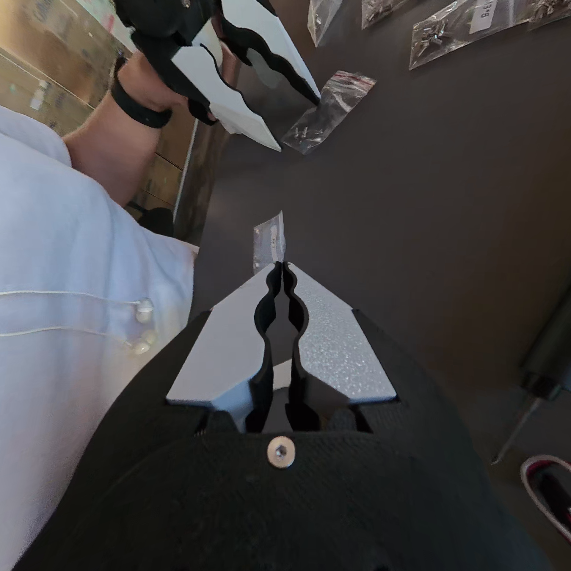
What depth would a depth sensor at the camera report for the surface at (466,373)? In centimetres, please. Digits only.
11.3
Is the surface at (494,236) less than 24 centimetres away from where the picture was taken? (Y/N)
Y
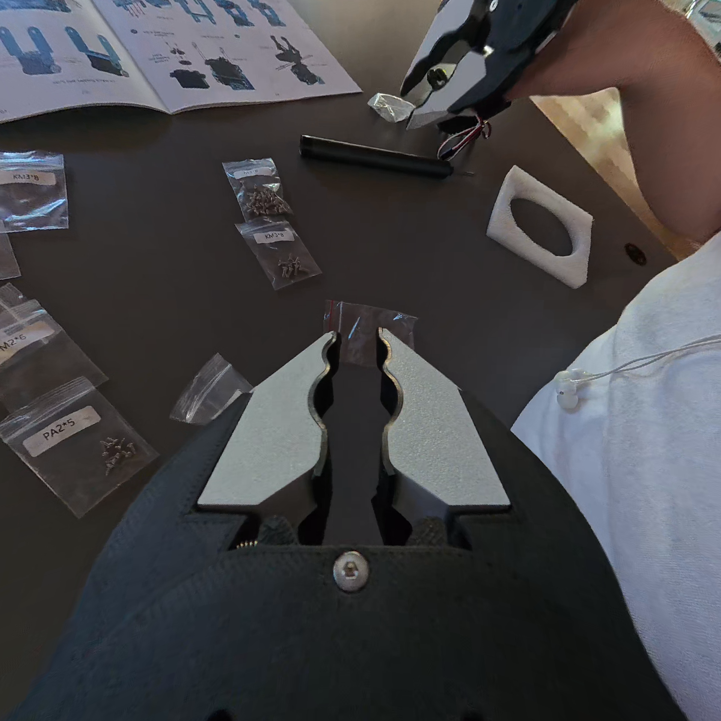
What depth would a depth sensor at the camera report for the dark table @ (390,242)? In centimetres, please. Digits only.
27.3
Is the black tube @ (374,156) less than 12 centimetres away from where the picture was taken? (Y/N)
N
